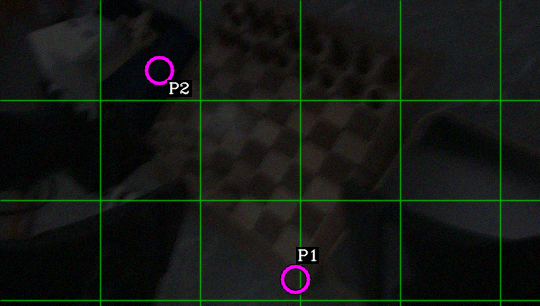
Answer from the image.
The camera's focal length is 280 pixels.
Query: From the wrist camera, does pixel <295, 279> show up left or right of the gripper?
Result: Right
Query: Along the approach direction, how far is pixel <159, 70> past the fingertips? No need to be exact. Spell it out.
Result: Two hundred thirty-one millimetres
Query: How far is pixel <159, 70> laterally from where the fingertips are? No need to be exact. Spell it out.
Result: One hundred forty-seven millimetres to the left
